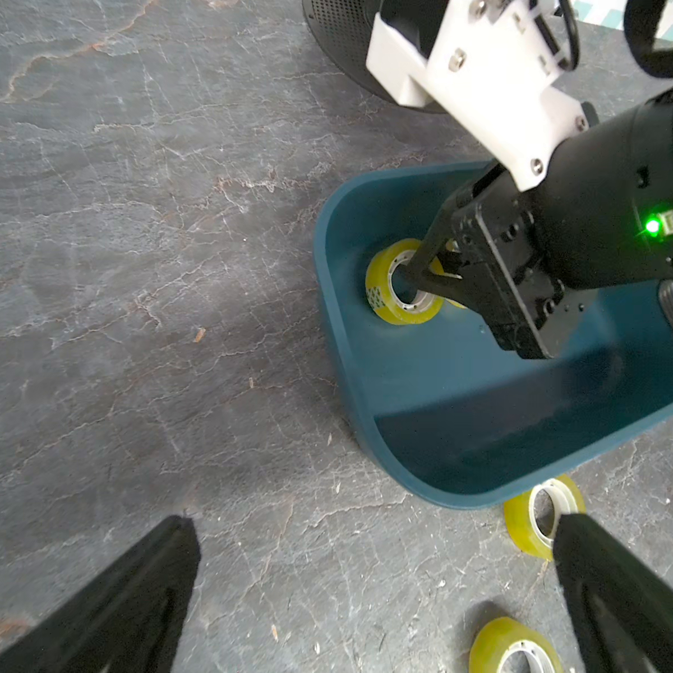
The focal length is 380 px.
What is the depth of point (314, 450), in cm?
21.2
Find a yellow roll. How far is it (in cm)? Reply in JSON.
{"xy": [505, 639], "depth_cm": 19.4}
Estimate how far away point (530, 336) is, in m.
0.144
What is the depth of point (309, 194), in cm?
26.8
